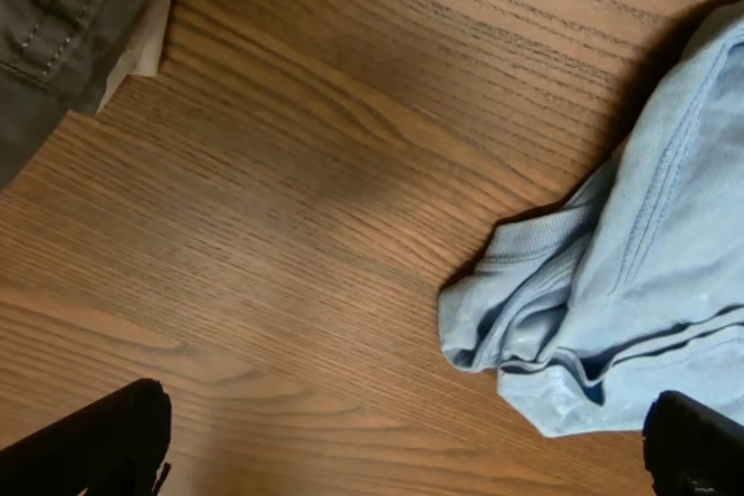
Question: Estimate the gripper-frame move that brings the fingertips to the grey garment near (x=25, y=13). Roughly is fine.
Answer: Left 9cm; up 7cm; forward 6cm.

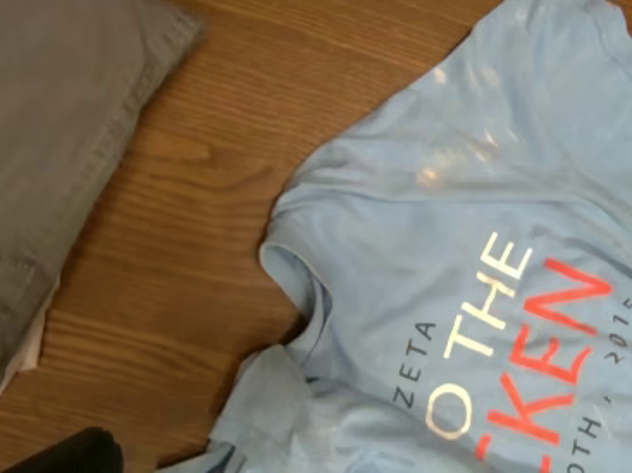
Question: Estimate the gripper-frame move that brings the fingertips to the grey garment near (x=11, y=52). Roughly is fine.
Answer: Left 18cm; up 5cm; forward 21cm.

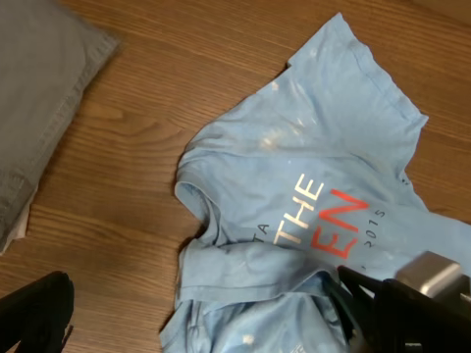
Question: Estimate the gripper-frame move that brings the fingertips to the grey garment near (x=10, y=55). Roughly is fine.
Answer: Left 18cm; up 5cm; forward 21cm.

